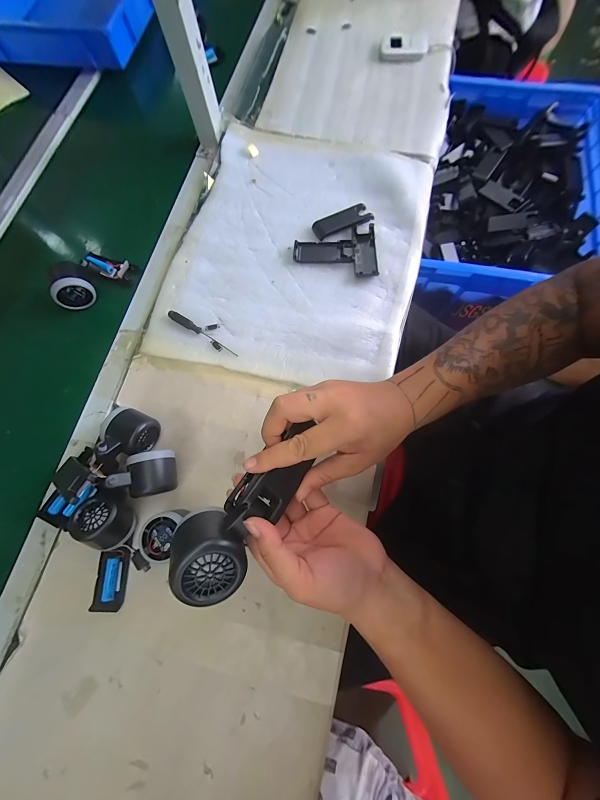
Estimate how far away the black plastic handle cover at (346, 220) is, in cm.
51.5
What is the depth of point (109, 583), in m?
0.378
